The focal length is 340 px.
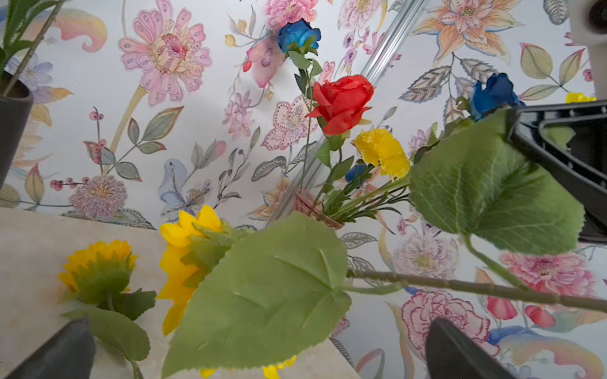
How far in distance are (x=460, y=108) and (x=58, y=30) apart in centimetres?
50.8

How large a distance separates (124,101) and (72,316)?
0.284 meters

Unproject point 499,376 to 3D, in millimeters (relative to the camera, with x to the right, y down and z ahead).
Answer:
(40, 36, 82)

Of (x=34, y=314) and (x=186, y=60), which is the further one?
(x=186, y=60)

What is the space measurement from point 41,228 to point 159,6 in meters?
0.336

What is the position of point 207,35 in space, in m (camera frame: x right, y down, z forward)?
(-0.159, -0.237, 0.522)

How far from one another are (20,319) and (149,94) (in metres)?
0.323

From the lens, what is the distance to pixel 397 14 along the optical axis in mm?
843

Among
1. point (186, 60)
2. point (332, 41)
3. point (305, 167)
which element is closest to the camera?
point (186, 60)

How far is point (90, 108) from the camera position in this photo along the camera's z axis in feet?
1.493

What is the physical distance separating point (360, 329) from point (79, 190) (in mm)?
615

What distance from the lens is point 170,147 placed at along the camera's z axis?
0.585 meters

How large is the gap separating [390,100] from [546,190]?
722mm

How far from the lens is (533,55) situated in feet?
2.345

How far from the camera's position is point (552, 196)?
0.164 m

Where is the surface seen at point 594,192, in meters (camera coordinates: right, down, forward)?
(0.129, -0.001, 0.174)

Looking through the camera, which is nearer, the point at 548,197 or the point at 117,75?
the point at 548,197

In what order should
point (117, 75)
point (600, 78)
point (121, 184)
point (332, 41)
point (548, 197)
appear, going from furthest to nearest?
1. point (332, 41)
2. point (121, 184)
3. point (117, 75)
4. point (600, 78)
5. point (548, 197)

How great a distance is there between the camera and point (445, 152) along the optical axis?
0.590 ft

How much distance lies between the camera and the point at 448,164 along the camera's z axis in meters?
0.176

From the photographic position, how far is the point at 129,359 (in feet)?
1.199

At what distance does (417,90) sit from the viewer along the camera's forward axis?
0.819 metres

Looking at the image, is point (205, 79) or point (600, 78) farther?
point (205, 79)
